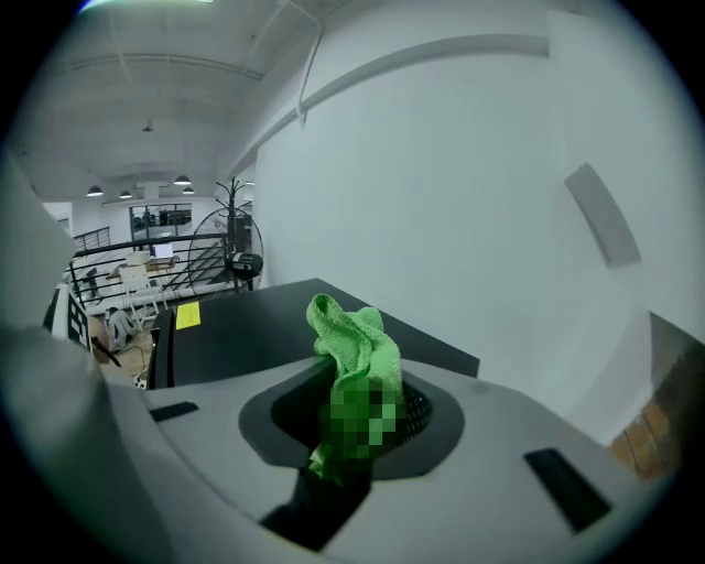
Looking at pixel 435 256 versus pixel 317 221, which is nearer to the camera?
pixel 435 256

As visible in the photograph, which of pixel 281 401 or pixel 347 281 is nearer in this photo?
pixel 281 401

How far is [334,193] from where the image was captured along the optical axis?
75.4 centimetres

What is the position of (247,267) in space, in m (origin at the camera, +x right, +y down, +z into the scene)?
(-0.722, -0.079, 1.054)

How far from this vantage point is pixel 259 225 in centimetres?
154.7

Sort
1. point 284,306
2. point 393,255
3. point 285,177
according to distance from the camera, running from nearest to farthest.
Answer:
point 284,306 < point 393,255 < point 285,177

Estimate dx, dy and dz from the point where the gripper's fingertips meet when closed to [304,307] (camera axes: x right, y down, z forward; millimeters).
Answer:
(-87, 7, 221)

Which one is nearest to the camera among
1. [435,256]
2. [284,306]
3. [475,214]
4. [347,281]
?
[284,306]

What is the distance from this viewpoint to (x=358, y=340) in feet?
0.322

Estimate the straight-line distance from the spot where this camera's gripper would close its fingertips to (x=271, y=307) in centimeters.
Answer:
25.1

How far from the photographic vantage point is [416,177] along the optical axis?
48.4 cm

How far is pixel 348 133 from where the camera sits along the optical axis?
0.634 m

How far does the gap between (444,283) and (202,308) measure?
624 millimetres

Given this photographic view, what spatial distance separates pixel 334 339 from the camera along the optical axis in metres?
0.098

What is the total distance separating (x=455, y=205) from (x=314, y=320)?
0.524m

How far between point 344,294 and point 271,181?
139.9cm

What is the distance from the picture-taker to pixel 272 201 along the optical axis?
1.266m

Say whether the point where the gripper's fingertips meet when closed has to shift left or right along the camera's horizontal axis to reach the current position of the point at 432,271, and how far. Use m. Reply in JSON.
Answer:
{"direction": "right", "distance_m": 0.271}

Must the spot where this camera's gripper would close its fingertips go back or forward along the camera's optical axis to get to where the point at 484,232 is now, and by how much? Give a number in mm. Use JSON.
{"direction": "forward", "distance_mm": 276}

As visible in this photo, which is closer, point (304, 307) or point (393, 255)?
point (304, 307)

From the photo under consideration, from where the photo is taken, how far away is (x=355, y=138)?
616 millimetres

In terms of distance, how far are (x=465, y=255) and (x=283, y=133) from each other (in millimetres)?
1539

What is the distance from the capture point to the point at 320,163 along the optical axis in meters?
0.795

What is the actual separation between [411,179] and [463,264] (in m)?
0.329

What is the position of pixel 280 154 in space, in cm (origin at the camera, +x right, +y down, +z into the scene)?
(-56.5, -99.5, 109.9)

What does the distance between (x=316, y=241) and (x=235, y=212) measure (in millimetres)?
1305

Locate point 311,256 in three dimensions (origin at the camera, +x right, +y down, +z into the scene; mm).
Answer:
(-232, -131, 958)
